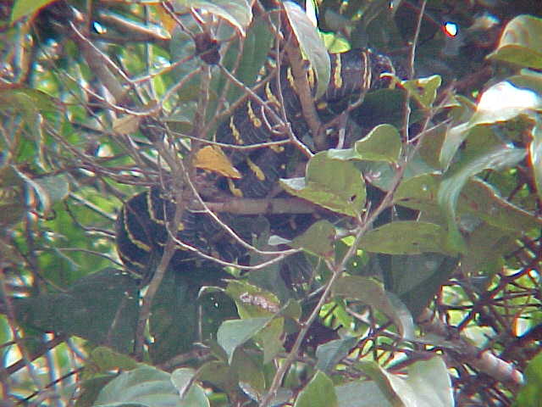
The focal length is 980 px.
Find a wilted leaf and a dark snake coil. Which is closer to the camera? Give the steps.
Wilted leaf: pixel (215, 162), depth ≈ 73.1 cm
Dark snake coil: pixel (251, 164), depth ≈ 82.4 cm
Compare the depths: 73.1 < 82.4
Answer: wilted leaf
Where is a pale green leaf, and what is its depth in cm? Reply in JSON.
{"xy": [405, 238], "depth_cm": 66.6}
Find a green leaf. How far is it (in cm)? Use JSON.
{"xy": [88, 309], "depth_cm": 80.3}
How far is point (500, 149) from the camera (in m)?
0.61
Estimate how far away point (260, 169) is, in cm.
81.7
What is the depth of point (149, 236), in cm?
86.1
